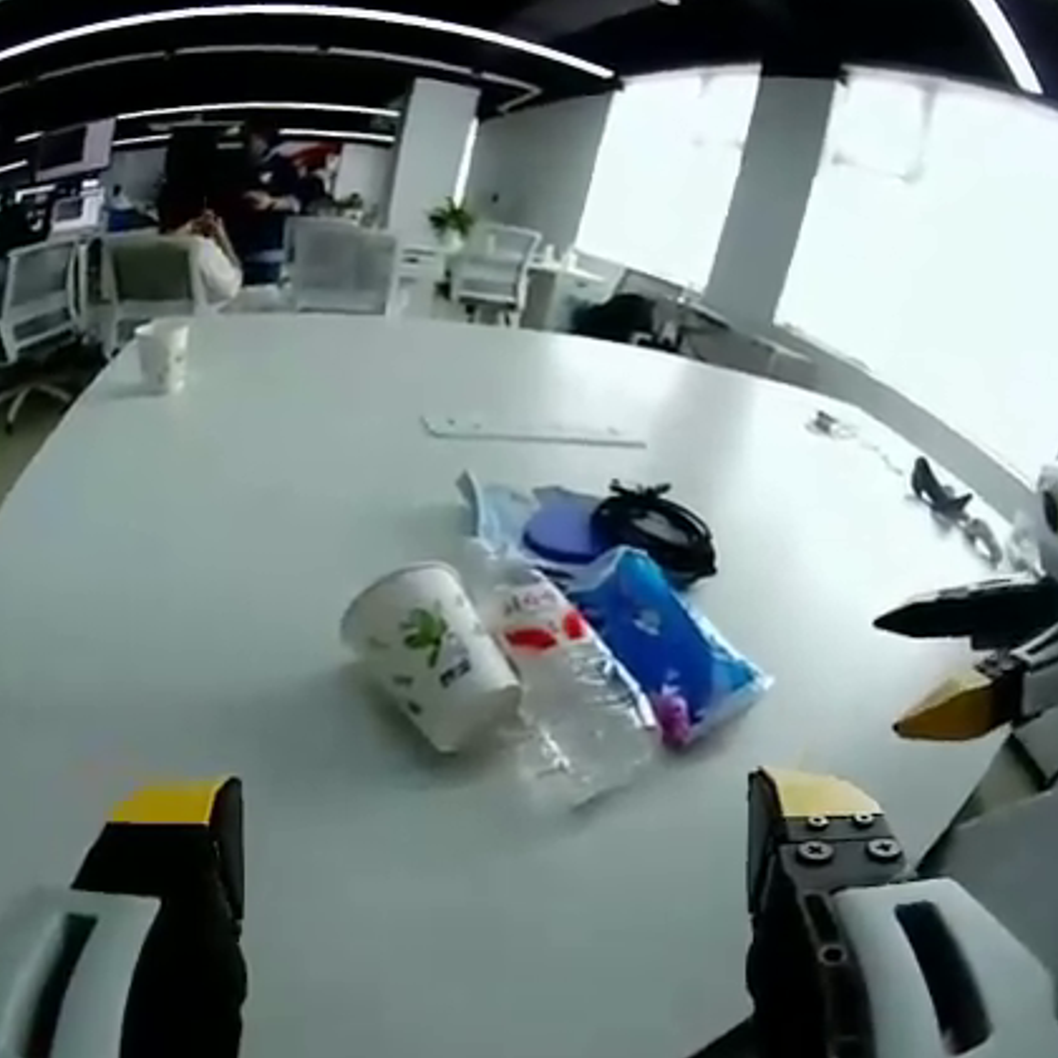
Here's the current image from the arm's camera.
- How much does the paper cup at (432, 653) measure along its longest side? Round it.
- Around 9cm
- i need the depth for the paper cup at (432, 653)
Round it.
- Around 25cm
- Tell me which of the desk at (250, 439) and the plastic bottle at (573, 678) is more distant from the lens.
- The desk
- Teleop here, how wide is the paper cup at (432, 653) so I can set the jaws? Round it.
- Around 6cm
